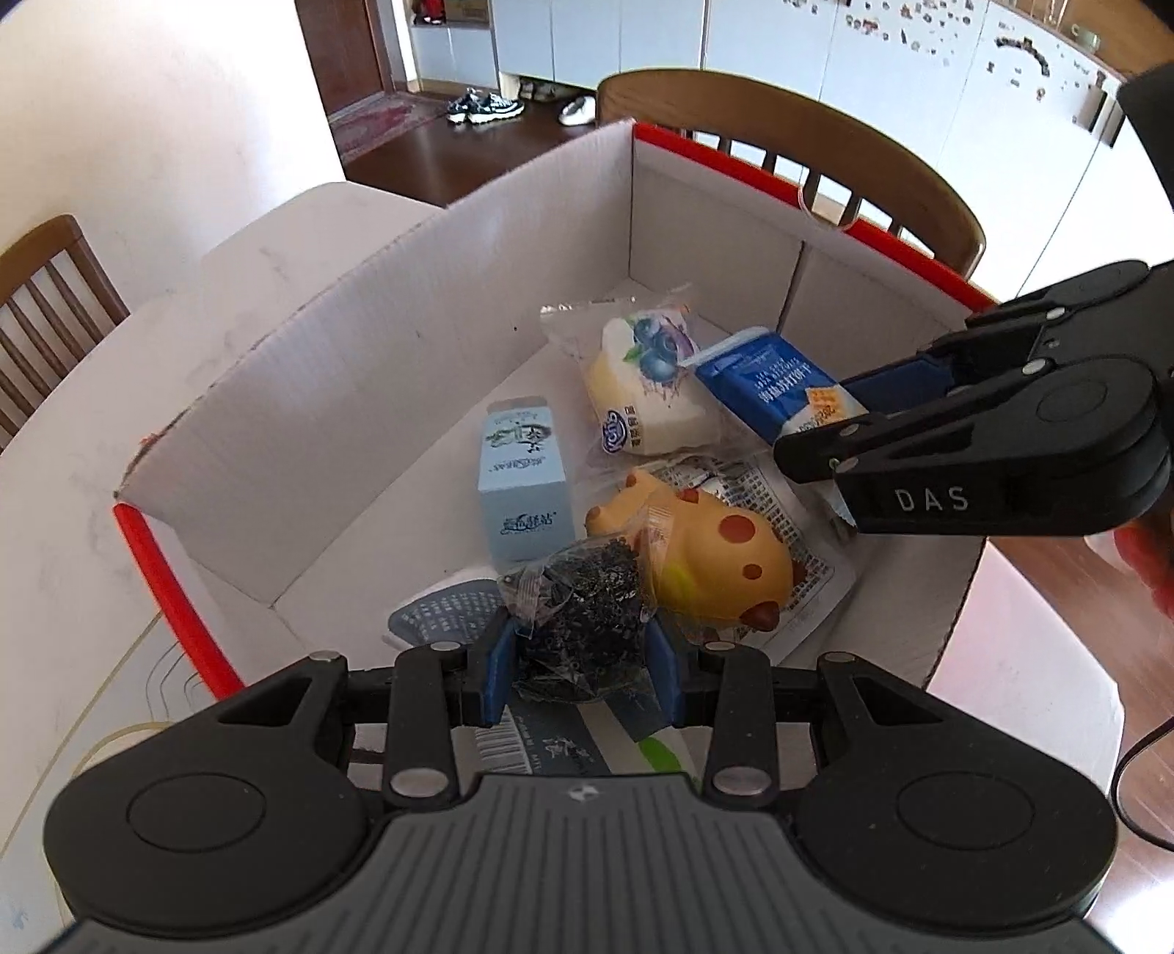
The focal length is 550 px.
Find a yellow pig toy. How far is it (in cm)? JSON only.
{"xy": [698, 558], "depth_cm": 16.8}
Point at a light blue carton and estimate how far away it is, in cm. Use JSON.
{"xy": [522, 478], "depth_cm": 18.4}
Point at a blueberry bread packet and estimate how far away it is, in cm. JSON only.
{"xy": [646, 382], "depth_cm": 22.5}
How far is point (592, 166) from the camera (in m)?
0.23
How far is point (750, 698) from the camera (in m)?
0.08
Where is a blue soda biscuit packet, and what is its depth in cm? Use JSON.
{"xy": [771, 382], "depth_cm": 20.2}
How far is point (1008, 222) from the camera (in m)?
1.11
